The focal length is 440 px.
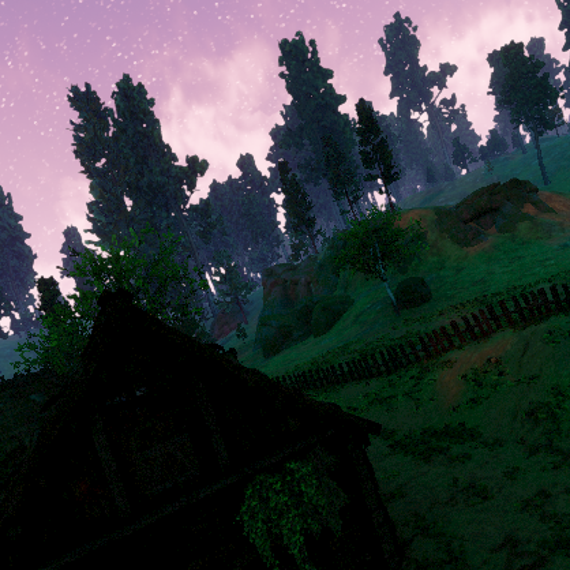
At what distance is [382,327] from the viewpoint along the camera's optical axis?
128 feet

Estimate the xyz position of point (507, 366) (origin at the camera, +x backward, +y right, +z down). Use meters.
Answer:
(-16.62, 8.93, 3.24)

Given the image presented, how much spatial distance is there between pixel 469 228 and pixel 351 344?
80.3ft

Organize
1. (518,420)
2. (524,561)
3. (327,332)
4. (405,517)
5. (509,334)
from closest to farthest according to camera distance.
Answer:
(524,561) < (405,517) < (518,420) < (509,334) < (327,332)

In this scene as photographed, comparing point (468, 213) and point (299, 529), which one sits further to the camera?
point (468, 213)

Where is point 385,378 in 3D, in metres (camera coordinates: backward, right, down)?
(-23.15, 5.56, 5.12)

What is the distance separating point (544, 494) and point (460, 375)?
8.30 m

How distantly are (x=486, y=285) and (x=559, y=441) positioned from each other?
27790mm

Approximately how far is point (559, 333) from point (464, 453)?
571 centimetres

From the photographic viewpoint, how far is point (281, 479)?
9.25 m

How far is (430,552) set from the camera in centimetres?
984

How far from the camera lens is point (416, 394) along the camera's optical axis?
65.2ft

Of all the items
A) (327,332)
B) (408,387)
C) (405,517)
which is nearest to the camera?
(405,517)

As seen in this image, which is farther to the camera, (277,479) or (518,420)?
(518,420)

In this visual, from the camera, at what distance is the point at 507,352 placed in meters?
17.1

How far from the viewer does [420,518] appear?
1143 centimetres

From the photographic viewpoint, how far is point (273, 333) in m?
55.6

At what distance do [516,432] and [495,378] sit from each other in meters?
2.71

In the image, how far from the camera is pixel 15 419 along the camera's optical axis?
30.6 m

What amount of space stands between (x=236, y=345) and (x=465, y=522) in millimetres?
65733

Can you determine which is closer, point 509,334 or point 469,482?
point 469,482

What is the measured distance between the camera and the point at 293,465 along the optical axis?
30.7ft

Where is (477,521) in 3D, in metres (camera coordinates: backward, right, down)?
(-10.38, 4.93, 6.00)
